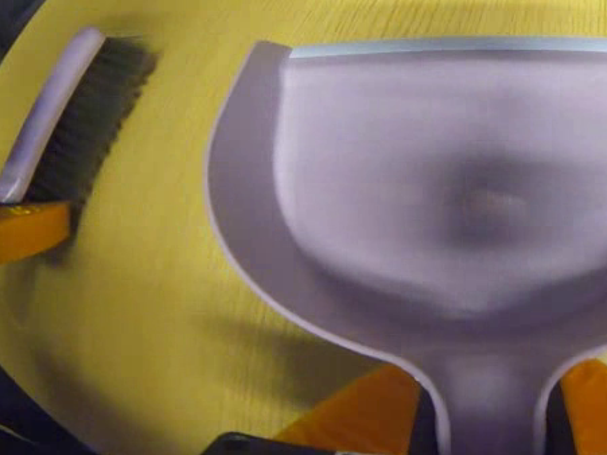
<question>How far is the spot at pixel (261, 53) from me, looking through this camera in centimeters?</question>
<answer>Roughly 17.7 cm</answer>
<question>Next: the spot at pixel (319, 32) or the spot at pixel (411, 62), which is closer to the camera?</question>
<answer>The spot at pixel (411, 62)</answer>
<question>Depth to the spot at pixel (187, 372), please. Answer in centimeters.</question>
<answer>Roughly 22.2 cm</answer>
